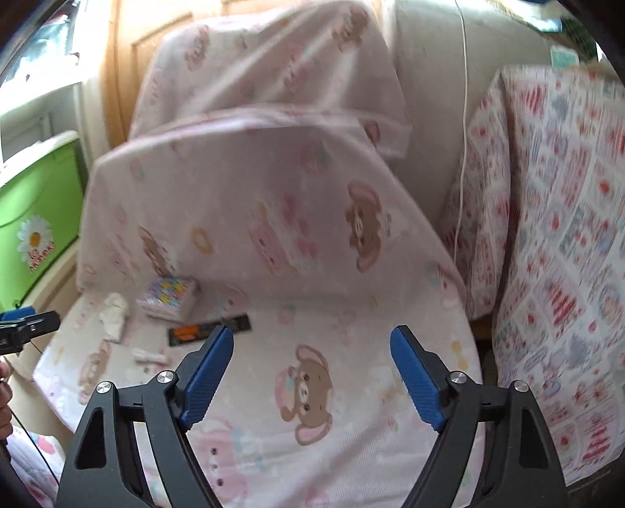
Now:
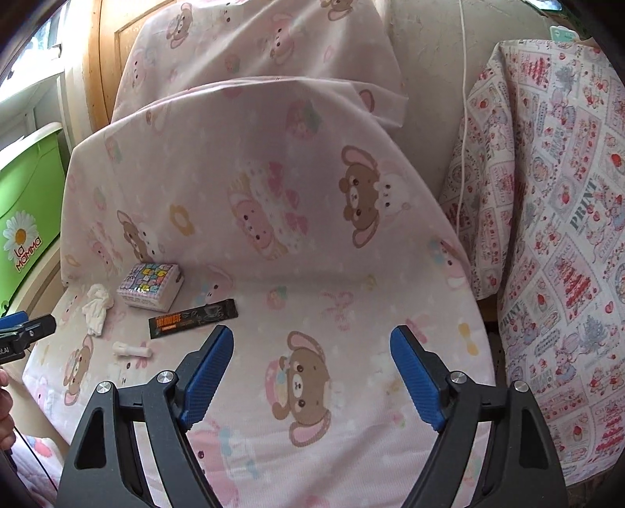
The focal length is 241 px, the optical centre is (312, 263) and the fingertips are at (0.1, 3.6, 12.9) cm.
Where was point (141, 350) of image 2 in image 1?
[159, 356]
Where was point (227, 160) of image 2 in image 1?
[246, 191]
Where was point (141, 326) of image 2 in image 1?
[159, 334]
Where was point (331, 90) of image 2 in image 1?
[341, 131]
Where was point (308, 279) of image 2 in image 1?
[315, 299]
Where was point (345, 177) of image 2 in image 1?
[351, 209]
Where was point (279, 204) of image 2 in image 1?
[291, 232]
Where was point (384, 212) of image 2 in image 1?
[385, 240]
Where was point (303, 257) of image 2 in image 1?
[312, 279]
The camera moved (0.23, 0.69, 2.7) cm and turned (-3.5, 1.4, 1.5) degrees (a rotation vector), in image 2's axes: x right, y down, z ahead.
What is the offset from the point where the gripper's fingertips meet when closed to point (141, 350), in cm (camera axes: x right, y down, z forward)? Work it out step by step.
Match in image 1: (159, 356)
Lens distortion: too large to triangulate
Estimated depth ≈ 18.1 cm
Right of the camera ≈ -16.8 cm
Down from the camera ≈ 8.5 cm
Offset = (right, down, depth) − fingertips = (-16.8, 8.5, 18.1) − (0.1, 3.6, 12.9) = (-16.9, 4.9, 5.2) cm
Between the fingers? no
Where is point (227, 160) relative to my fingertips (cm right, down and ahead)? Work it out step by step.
Match in image 1: (246, 191)
Lens distortion: too large to triangulate
Estimated depth ≈ 16.7 cm
Right of the camera ≈ -6.6 cm
Down from the camera ≈ -8.1 cm
Offset = (right, down, depth) − fingertips = (-6.6, -8.1, 16.7) − (0.1, 3.6, 12.9) = (-6.7, -11.7, 3.8) cm
Between the fingers? no
